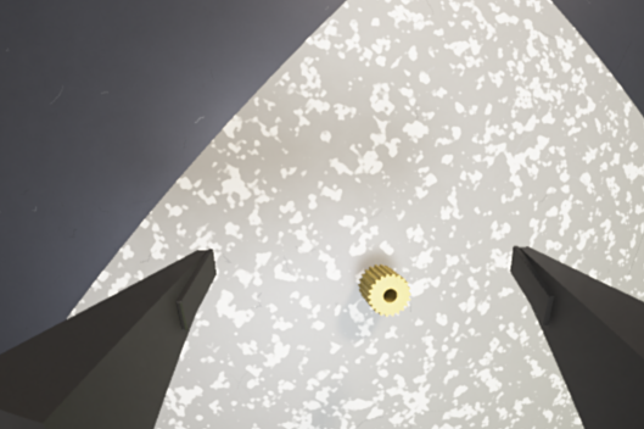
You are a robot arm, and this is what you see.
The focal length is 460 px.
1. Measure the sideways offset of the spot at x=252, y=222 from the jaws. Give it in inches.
1.9 in to the left or so.
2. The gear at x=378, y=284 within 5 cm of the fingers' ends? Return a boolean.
False
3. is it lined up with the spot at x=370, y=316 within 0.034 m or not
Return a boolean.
False
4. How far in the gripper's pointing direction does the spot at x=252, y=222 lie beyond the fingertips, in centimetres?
It's 6.5 cm.
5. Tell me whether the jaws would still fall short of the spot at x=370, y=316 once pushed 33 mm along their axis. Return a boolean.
True
